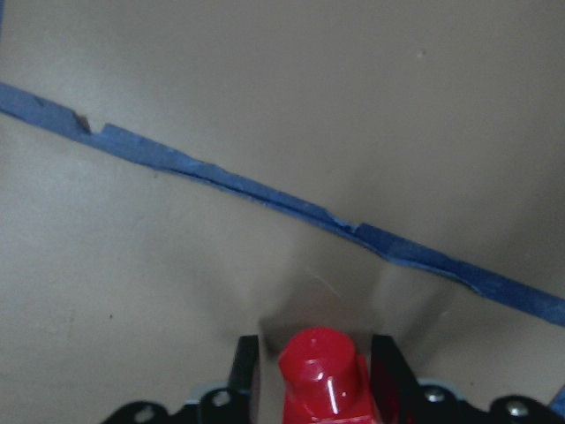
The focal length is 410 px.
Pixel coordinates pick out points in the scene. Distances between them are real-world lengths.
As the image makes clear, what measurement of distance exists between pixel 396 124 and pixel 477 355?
0.308 ft

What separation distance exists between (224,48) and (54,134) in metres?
0.063

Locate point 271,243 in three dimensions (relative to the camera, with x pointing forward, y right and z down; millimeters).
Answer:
(142, -6, 12)

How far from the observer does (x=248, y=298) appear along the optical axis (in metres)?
0.150

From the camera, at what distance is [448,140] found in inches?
4.91

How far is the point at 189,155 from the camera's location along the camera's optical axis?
0.132 metres

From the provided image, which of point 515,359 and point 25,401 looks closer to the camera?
point 515,359

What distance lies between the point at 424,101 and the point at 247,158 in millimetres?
57

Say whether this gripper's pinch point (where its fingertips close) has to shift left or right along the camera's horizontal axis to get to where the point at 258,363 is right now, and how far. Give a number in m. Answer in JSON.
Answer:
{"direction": "left", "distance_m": 0.022}

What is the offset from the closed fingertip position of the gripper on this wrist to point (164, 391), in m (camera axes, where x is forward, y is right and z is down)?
(0.011, -0.062, 0.016)

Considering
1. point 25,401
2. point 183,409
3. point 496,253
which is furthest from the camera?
point 25,401

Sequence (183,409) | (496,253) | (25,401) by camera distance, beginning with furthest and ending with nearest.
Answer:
(25,401) → (496,253) → (183,409)

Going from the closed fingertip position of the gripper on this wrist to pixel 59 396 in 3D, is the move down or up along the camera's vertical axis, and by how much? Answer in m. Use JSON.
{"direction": "down", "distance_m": 0.021}

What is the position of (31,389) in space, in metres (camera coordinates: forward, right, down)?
(0.175, -0.111, 0.078)

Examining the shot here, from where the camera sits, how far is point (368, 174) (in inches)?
5.13

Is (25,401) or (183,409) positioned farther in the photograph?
(25,401)

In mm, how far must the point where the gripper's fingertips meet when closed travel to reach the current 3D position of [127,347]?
75

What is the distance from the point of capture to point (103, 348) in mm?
164

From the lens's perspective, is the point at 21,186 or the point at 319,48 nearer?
the point at 319,48

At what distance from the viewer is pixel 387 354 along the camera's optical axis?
13.9 centimetres

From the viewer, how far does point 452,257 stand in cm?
13.9

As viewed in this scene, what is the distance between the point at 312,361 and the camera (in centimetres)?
13.2

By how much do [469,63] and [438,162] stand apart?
0.030 meters

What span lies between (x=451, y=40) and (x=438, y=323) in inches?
3.78

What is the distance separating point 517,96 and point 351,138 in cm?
4.9

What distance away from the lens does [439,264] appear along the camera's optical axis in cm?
14.0

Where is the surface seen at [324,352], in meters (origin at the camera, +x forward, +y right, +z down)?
(0.134, 0.012, 0.047)
